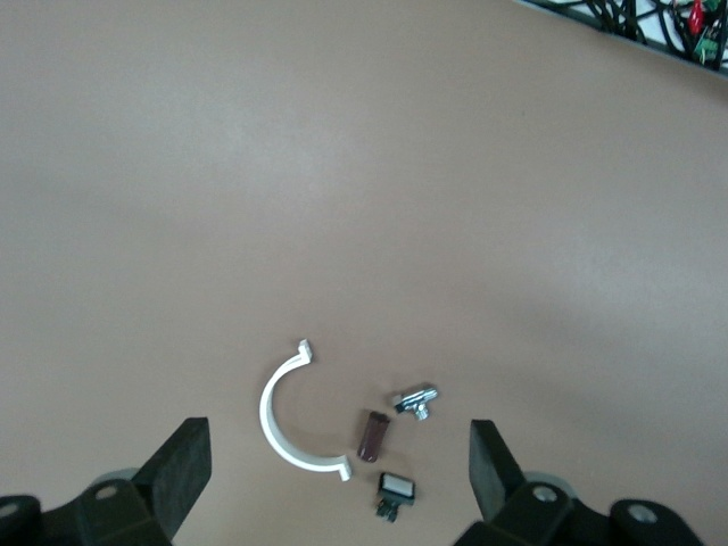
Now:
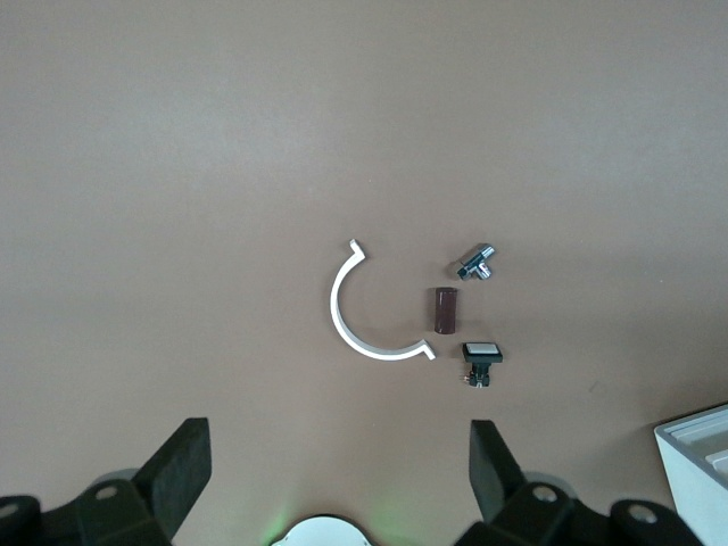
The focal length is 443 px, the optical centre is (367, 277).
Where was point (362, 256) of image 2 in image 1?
[307, 360]
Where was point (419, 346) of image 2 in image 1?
[337, 462]
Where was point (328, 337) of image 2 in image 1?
[252, 423]
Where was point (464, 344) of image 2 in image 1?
[383, 473]
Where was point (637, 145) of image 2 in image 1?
[604, 339]
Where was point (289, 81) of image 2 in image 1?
[290, 173]
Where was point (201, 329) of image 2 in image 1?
[131, 375]
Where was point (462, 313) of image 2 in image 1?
[389, 443]
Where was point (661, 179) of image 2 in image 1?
[618, 378]
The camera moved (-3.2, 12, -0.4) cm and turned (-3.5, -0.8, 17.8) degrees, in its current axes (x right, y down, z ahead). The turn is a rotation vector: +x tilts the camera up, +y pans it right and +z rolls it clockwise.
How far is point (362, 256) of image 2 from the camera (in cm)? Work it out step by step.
Same point in image 1: (307, 360)
Lens distortion: small
Without the rotation = (307, 360) rotated by (3.5, 0.8, -17.8) degrees = (338, 346)
Disparity in y = 346 - 256 = 90 px
Pixels from centre = 346 - 277 = 69 px
Depth = (focal length * move down - pixels from centre * move ahead) / disparity = (443 * 12 - 69 * (-0.4)) / 90 = (5316 - (-27.6)) / 90 = 5343.6 / 90 = 59.4 cm
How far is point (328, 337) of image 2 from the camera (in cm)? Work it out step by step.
Same point in image 1: (252, 423)
Lens distortion: small
Without the rotation = (252, 423) rotated by (3.5, 0.8, -17.8) degrees = (306, 420)
Disparity in y = 420 - 337 = 83 px
Pixels from centre = 420 - 277 = 143 px
Depth = (focal length * move down - pixels from centre * move ahead) / disparity = (443 * 12 - 143 * (-0.4)) / 83 = (5316 - (-57.2)) / 83 = 5373.2 / 83 = 64.7 cm
